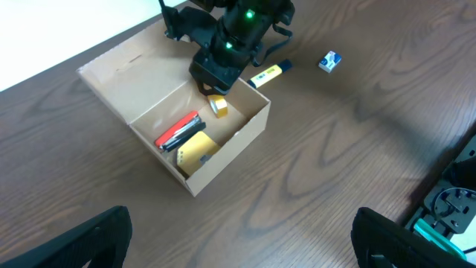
Q: Determine if the unclosed cardboard box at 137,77 is positioned left of the end effector. True or false?
A: True.
Q: How much farther forward along the tool axis is the yellow tape roll at 219,107 than the fingertips? Use a full sentence.
A: Along the tool axis, the yellow tape roll at 219,107 sits beyond the tool tip by 37.8 centimeters.
Q: What is the depth gap between the gripper fingertips and the unclosed cardboard box, along the approach direction only? Use a full sentence.
A: For the fingertips to be even with the unclosed cardboard box, the arm must advance 36.9 centimeters.
Q: Estimate the left/right move needed to align the gripper with the yellow tape roll at 219,107. Use a full sentence.
A: The left/right gap between the gripper fingers and the yellow tape roll at 219,107 measures 4.1 centimeters to the left.
